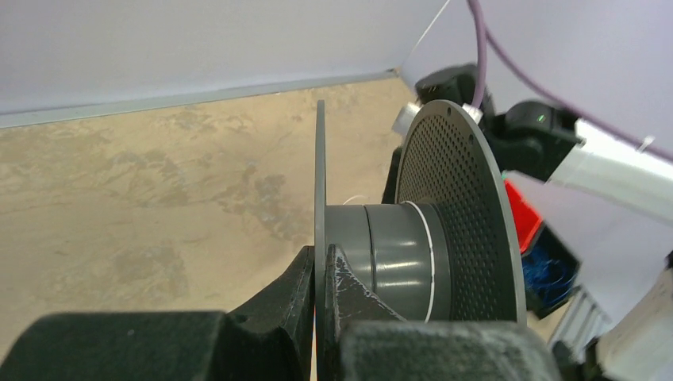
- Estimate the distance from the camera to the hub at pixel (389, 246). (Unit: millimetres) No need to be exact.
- Approx. 169 millimetres
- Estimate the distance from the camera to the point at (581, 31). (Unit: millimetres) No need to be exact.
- Approx. 657 millimetres
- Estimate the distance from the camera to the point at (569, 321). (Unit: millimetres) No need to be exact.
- Approx. 728 millimetres
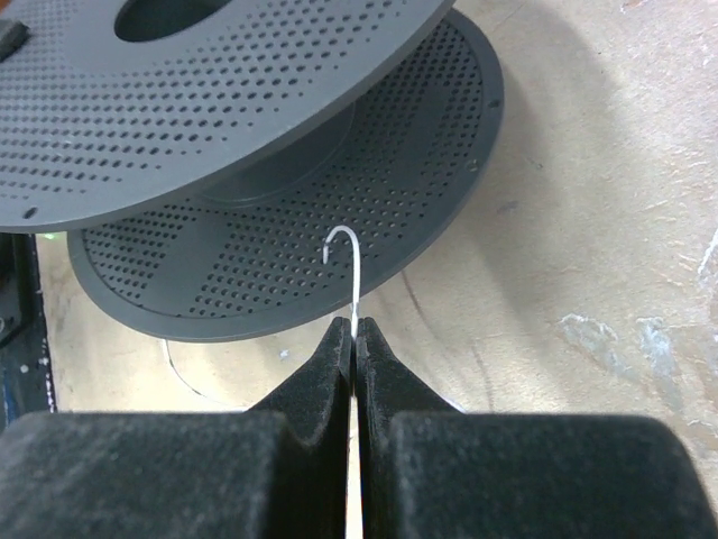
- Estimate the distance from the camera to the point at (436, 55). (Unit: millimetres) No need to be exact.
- Approx. 187 millimetres
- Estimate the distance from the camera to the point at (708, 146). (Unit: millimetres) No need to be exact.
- Approx. 173 millimetres
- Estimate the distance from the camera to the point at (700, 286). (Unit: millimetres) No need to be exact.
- Approx. 168 millimetres
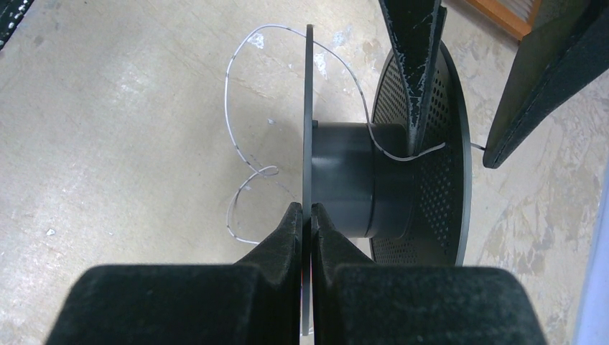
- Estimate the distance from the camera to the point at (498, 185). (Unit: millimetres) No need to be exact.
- Approx. 395 millimetres
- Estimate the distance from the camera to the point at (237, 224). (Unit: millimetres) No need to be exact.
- Approx. 300 millimetres
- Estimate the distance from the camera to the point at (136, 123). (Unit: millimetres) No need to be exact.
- Approx. 282 millimetres
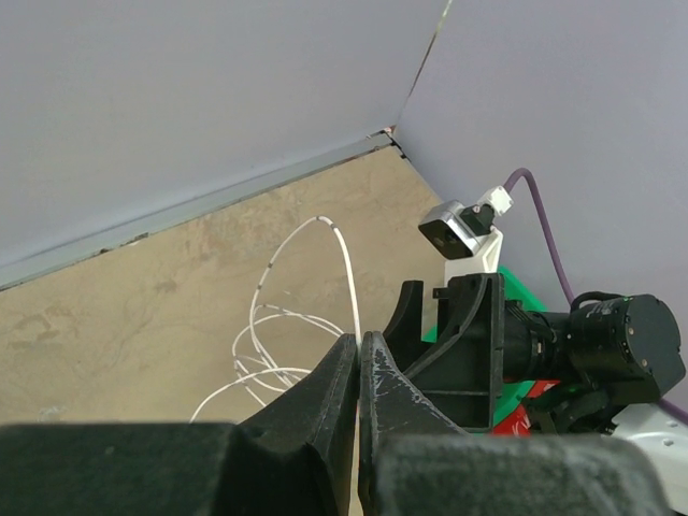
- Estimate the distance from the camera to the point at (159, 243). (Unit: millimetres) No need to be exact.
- Approx. 568 millimetres
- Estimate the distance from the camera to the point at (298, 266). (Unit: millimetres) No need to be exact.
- Approx. 596 millimetres
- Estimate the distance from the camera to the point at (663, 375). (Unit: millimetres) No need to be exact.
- Approx. 286 millimetres
